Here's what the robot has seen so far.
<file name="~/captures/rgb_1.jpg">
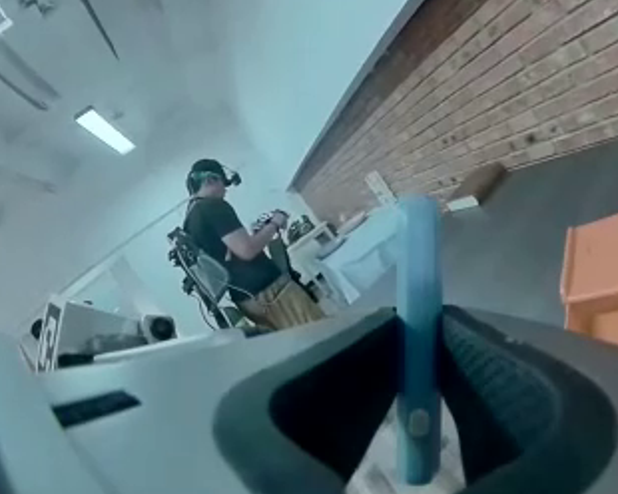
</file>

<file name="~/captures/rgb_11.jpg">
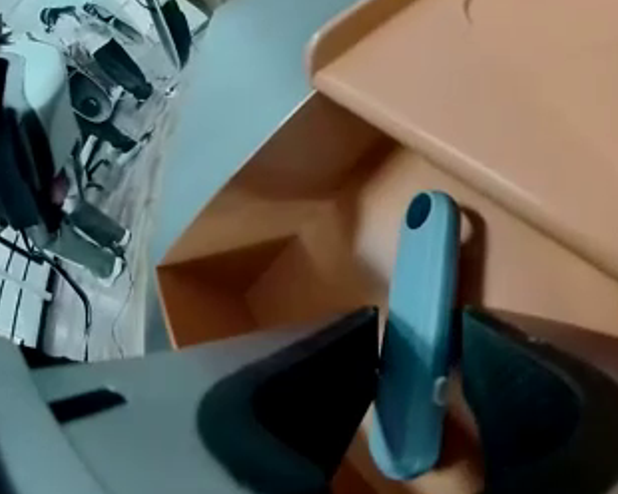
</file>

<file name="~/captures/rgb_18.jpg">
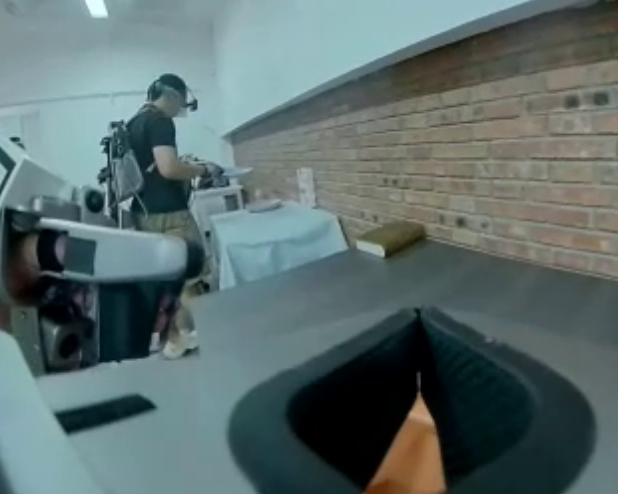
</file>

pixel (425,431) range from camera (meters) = 0.4
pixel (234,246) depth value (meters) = 1.5
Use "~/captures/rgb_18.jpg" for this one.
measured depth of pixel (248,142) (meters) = 3.4
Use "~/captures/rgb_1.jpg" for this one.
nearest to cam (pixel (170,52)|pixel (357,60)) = pixel (357,60)
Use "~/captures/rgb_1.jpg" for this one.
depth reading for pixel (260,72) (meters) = 2.2
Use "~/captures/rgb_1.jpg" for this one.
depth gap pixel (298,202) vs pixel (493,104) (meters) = 3.7
